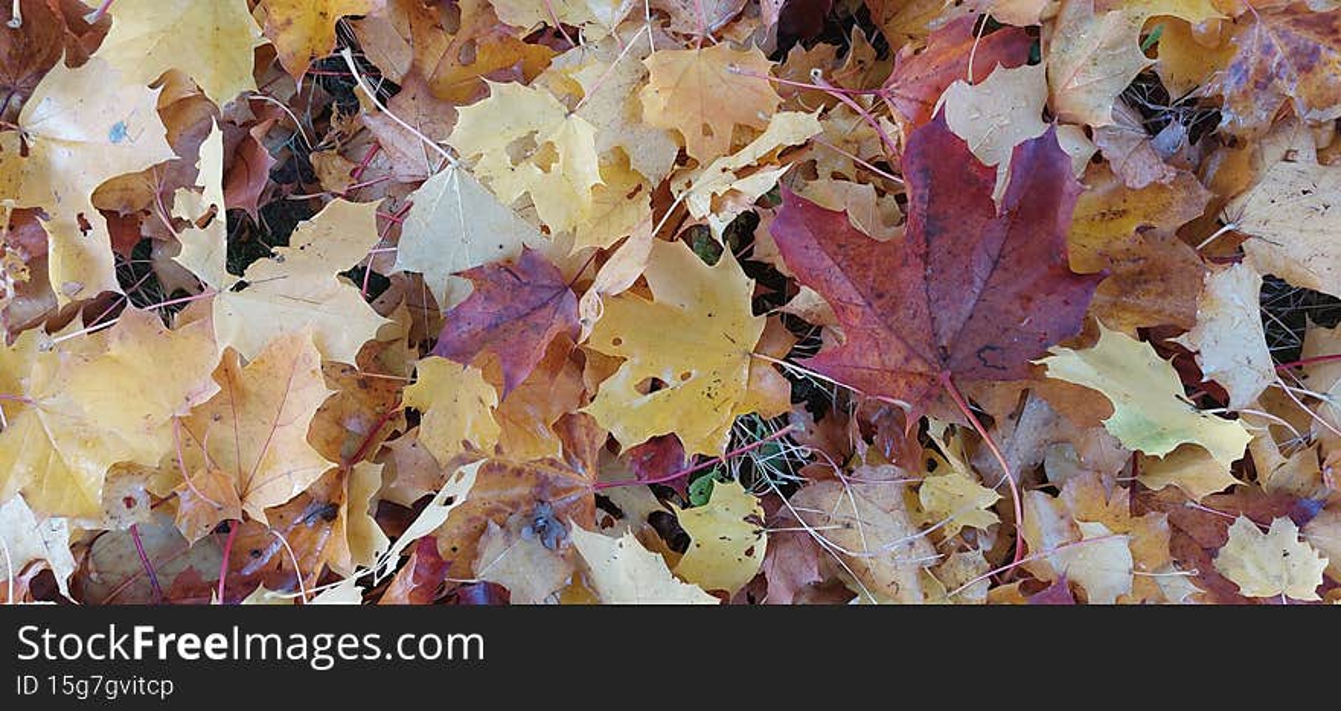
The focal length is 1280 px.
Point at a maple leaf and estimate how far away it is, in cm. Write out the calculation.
Pixel: (945, 271)
Edge pixels: (805, 363), (1070, 216)
Apparent size = √((1070 − 805)² + (363 − 216)²) = 303 px
Physical size ≈ 14.1 cm
Depth = focal length × physical size ÷ apparent size = 1280 × 14.1 ÷ 303 = 59.6 cm
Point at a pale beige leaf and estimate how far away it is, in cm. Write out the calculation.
Pixel: (1271, 561)
Edge pixels: (1224, 545), (1321, 577)
Apparent size = √((1321 − 1224)² + (577 − 545)²) = 102 px
Physical size ≈ 5.2 cm
Depth = focal length × physical size ÷ apparent size = 1280 × 5.2 ÷ 102 = 65.3 cm
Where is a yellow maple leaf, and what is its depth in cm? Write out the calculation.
Pixel: (1145, 398)
Edge pixels: (1053, 347), (1239, 457)
Apparent size = √((1239 − 1053)² + (457 − 347)²) = 216 px
Physical size ≈ 10.3 cm
Depth = focal length × physical size ÷ apparent size = 1280 × 10.3 ÷ 216 = 61.0 cm
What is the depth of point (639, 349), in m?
0.627
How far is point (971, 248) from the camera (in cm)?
58.8
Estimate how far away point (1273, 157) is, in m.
0.661
